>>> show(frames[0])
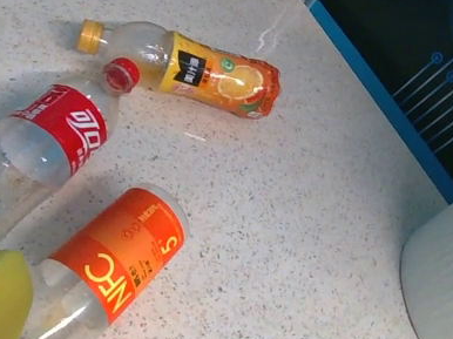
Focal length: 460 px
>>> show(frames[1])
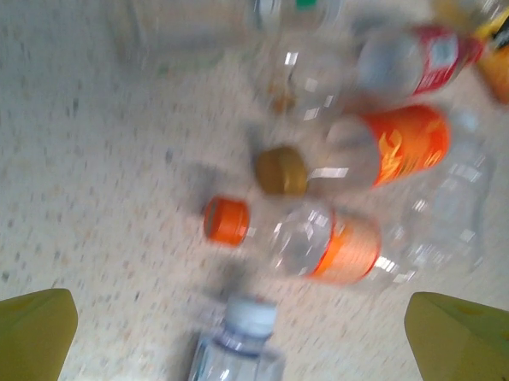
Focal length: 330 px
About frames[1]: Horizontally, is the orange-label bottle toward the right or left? right
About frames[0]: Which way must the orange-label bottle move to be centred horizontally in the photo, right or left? right
